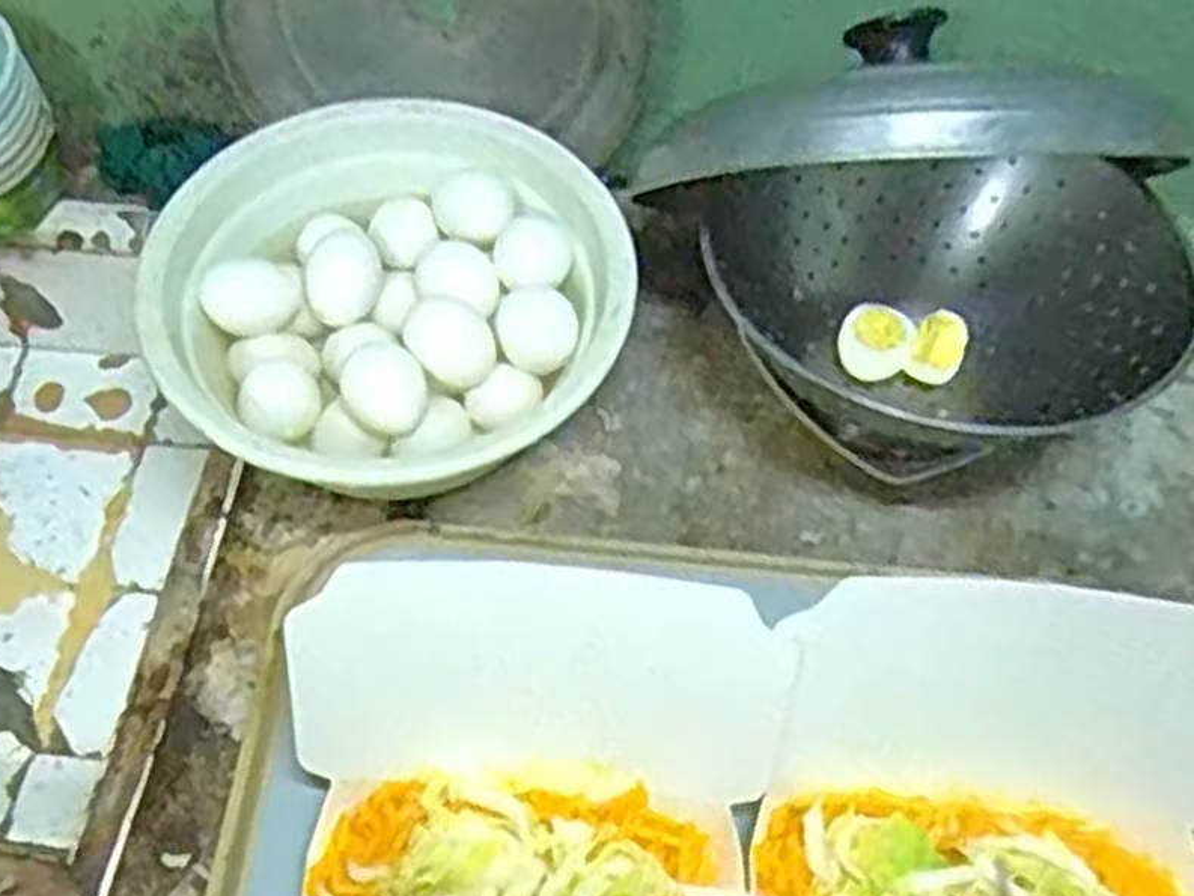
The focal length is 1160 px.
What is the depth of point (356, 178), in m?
0.61
